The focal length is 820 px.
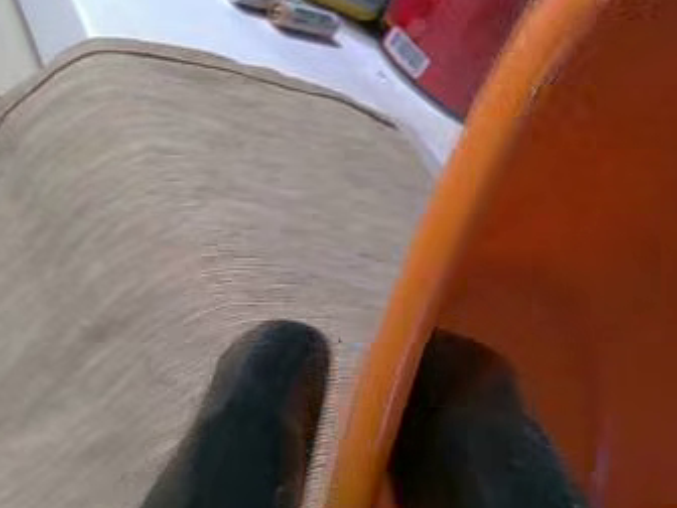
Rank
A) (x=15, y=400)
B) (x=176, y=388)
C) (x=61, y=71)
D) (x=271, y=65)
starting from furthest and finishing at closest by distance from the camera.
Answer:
1. (x=271, y=65)
2. (x=61, y=71)
3. (x=15, y=400)
4. (x=176, y=388)

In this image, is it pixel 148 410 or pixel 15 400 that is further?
pixel 15 400

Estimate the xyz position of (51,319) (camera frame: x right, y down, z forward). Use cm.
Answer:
(-9.7, 2.2, 27.1)

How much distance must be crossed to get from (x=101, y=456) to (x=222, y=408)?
18.3cm

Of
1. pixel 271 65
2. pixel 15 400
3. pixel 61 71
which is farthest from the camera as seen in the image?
pixel 271 65

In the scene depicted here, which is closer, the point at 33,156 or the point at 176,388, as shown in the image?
the point at 176,388

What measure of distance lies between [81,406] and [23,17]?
237mm

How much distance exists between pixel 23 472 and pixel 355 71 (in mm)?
297

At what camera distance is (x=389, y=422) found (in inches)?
2.92

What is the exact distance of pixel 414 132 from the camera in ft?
1.499

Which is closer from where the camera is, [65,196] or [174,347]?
[174,347]

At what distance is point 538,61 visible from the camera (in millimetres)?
73

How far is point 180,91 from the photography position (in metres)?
0.329

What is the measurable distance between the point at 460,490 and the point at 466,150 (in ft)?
0.094

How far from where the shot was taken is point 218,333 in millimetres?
243

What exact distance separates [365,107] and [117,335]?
216 mm

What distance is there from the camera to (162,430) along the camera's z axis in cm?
23.0

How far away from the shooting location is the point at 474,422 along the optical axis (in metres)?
0.072

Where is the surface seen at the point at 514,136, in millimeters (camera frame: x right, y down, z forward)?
(15, -10, 72)

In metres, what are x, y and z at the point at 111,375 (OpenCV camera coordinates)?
(-0.070, 0.038, 0.248)

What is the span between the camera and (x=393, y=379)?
0.074m

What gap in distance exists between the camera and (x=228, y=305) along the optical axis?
25.2cm

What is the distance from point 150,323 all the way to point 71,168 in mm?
77
